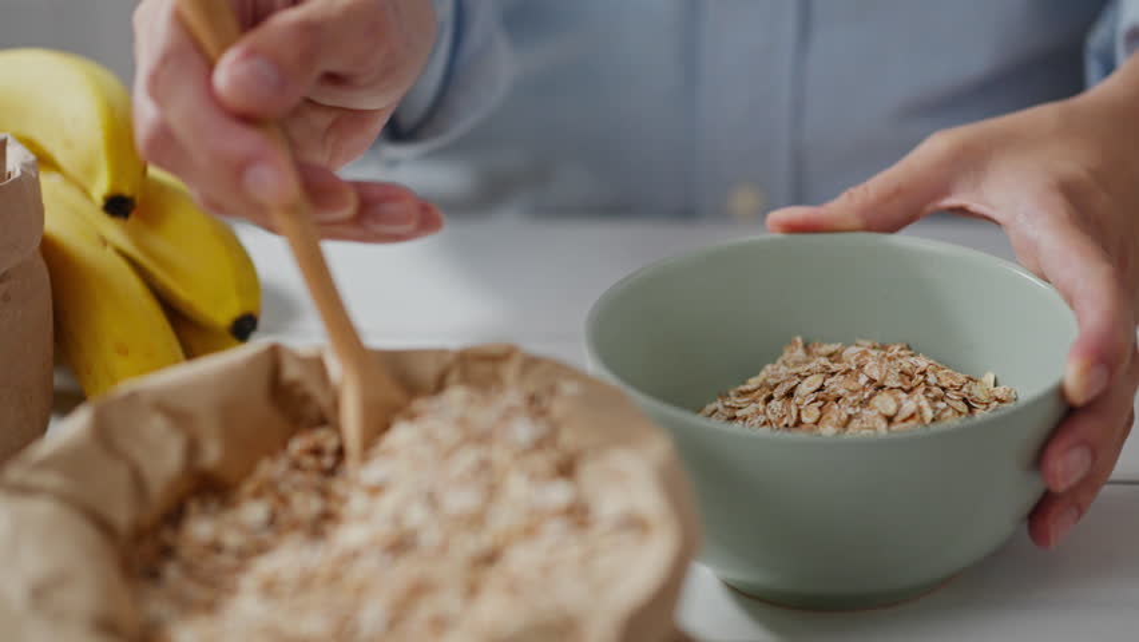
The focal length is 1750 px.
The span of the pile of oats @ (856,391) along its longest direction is 11.1 cm.
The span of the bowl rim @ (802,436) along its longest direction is 15.2 cm.
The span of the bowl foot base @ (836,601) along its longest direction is 7.4 cm.
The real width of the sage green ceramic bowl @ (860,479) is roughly 15.2 cm.
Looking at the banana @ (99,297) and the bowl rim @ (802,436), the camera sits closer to the bowl rim.
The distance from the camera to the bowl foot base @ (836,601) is 57.6 cm.
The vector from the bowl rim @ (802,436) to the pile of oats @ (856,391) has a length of 10.0 cm.
